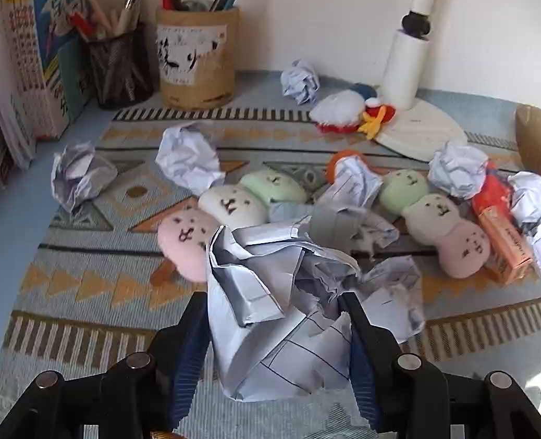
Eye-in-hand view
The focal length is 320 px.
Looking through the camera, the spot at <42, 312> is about 17.2 cm away.
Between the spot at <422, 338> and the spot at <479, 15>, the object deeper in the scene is the spot at <479, 15>.
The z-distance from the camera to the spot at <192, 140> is 24.4 cm.
